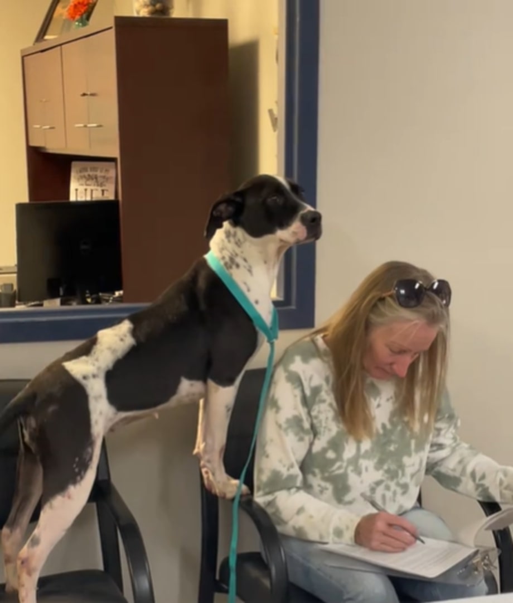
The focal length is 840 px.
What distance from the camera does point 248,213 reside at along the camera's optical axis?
1.57 metres

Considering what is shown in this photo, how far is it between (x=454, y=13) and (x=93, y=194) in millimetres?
2084

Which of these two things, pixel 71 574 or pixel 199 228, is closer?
pixel 71 574

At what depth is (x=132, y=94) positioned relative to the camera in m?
2.98

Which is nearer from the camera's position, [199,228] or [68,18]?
[199,228]

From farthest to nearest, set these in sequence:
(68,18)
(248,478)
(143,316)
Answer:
(68,18)
(248,478)
(143,316)

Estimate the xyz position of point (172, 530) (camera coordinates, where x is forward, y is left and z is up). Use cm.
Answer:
(222, 22, -61)

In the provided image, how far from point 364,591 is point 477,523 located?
26 centimetres

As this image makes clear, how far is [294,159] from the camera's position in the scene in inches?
82.3

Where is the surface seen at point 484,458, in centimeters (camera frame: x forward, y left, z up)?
(193, -53, -36)

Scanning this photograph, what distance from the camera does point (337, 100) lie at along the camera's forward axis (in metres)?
2.12

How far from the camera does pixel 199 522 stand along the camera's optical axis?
2238 millimetres

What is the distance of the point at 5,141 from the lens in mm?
4797

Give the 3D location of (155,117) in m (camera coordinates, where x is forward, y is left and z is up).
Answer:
(2.98, 0.36, 0.65)

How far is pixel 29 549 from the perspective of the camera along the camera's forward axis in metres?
1.53

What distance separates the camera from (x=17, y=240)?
281 cm

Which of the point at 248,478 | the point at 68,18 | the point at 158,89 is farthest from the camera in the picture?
the point at 68,18

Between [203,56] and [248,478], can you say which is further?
[203,56]

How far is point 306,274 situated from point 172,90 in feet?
3.75

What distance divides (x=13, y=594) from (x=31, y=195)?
3124 mm

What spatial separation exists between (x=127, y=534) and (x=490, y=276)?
4.05 ft

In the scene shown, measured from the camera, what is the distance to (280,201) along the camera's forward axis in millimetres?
1552

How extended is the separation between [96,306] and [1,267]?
8.55 feet
